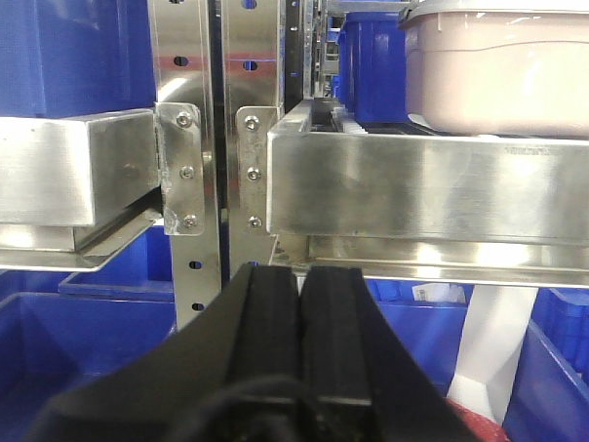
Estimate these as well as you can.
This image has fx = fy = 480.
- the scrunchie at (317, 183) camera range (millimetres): Not visible.
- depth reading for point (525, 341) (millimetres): 868
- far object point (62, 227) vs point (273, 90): point (273, 90)
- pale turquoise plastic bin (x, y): Not in view.
